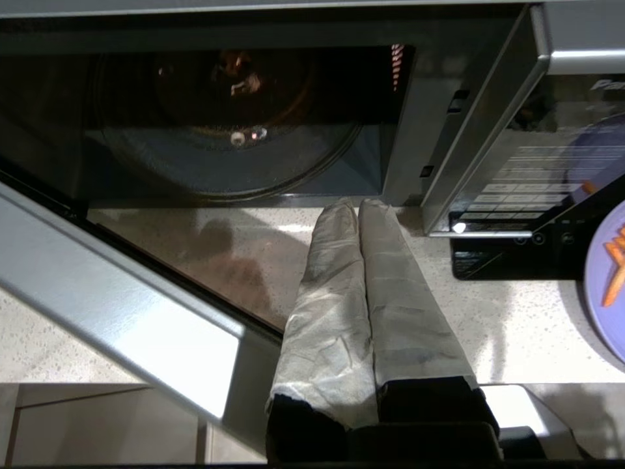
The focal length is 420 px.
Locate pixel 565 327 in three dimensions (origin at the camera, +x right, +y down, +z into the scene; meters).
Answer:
(0.250, 0.092, 0.421)

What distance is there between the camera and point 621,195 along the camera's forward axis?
460 millimetres

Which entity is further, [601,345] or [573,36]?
[601,345]

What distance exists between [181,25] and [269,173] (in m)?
0.235

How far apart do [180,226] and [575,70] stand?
1.287 ft

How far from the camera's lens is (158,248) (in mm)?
468

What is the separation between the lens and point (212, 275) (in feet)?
1.499

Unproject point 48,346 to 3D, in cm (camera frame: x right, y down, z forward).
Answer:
(-27.3, 11.6, 44.0)

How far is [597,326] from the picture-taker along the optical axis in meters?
0.400

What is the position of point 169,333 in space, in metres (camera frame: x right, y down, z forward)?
(-0.052, 0.036, 0.154)

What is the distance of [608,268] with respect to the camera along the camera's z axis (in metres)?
0.431

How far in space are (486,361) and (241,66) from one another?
1.326 ft

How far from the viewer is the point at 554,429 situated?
0.924 meters

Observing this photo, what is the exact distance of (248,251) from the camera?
46.2cm

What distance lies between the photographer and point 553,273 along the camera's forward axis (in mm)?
432

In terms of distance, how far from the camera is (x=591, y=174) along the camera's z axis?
0.950 feet

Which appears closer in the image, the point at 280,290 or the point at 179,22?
the point at 179,22

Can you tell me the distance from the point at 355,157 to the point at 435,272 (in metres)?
0.146

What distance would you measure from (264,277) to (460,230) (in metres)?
0.204

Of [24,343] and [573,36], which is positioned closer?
[573,36]

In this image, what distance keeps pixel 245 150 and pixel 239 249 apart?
107 mm
